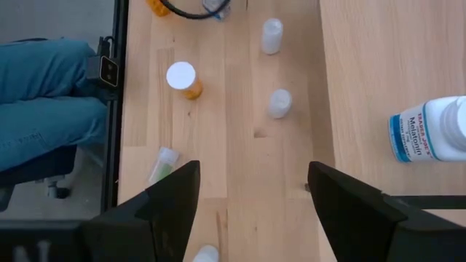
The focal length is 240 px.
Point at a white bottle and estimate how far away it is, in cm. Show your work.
Position in the image: (427, 128)
Opposite edges: (427, 101), (428, 160)
Apparent size = sqrt((428 - 427)^2 + (160 - 101)^2) = 59 px
Physical size ≈ 4.8 cm
Distance = focal length * physical size / apparent size = 240 * 4.8 / 59 = 19.5 cm
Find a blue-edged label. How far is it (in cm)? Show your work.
Position in the image: (408, 128)
Opposite edges: (404, 111), (417, 161)
Apparent size = sqrt((417 - 404)^2 + (161 - 111)^2) = 52 px
Physical size ≈ 4.5 cm
Distance = focal length * physical size / apparent size = 240 * 4.5 / 52 = 20.8 cm
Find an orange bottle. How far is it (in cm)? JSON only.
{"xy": [164, 12], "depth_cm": 44.3}
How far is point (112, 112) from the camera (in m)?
0.429
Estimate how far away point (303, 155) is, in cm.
38.6
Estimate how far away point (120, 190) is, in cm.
40.5
